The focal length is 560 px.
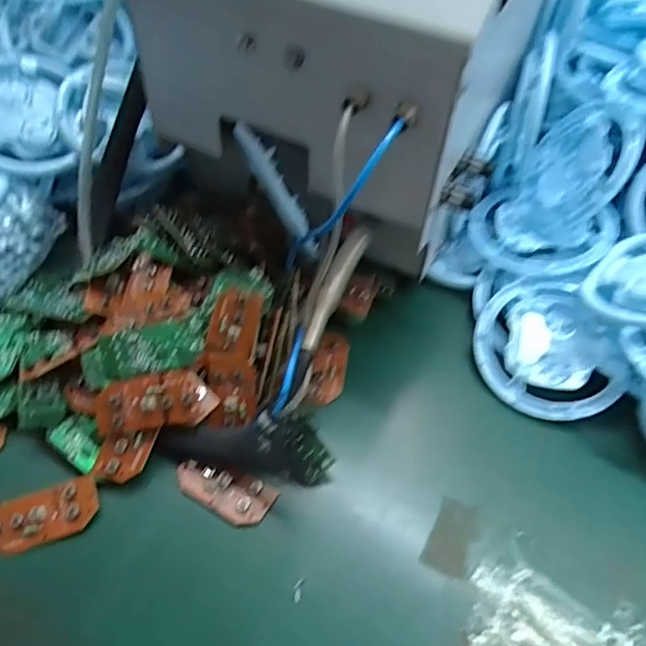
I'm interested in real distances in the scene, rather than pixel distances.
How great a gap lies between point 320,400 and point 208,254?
0.127 meters

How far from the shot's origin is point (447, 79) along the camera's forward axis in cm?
28.1

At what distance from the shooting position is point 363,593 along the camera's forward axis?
304 mm

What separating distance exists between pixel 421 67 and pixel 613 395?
245 mm

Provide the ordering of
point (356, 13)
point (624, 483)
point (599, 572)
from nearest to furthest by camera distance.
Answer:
point (356, 13) → point (599, 572) → point (624, 483)

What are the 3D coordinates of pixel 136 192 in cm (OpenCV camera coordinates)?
(-14.9, -10.4, 44.4)

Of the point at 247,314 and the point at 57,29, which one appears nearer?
the point at 247,314

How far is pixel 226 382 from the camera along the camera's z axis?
0.350 m

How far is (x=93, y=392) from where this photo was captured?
13.22 inches

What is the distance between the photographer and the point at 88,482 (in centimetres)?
32.6

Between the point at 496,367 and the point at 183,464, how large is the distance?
221 millimetres

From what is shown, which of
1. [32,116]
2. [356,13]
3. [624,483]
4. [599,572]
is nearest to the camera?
[356,13]

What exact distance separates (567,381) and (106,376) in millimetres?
299

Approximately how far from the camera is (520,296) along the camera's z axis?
0.411m

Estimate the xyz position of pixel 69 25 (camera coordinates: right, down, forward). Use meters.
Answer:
(-0.216, -0.253, 0.473)

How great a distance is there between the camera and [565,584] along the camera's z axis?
1.024ft

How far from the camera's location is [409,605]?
0.989ft

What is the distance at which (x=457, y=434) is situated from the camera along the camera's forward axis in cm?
37.5

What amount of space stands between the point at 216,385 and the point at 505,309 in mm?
216

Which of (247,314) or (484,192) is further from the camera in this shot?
(484,192)

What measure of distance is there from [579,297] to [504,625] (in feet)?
0.720

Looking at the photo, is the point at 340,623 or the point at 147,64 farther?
the point at 147,64

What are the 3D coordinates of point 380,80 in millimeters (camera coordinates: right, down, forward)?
(31, -129, 297)
